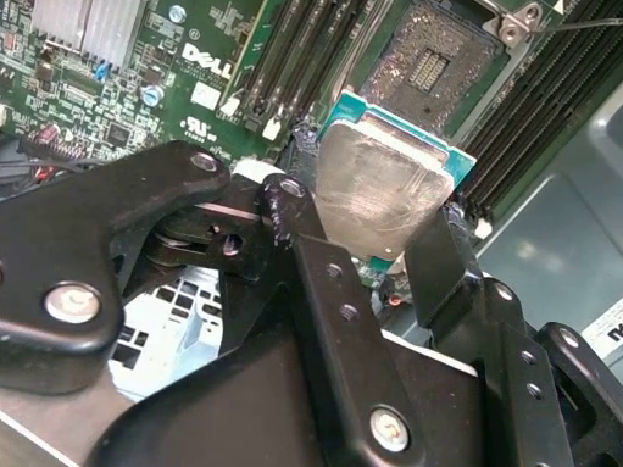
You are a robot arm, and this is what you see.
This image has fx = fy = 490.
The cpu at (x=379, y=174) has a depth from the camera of 0.141m.
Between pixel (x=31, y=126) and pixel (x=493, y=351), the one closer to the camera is pixel (x=493, y=351).
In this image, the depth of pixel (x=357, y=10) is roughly 0.224m.
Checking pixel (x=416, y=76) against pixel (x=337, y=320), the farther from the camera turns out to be pixel (x=416, y=76).
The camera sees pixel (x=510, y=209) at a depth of 0.284m.
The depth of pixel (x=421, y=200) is 0.145m.
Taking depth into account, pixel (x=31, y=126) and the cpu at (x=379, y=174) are 0.225m apart.
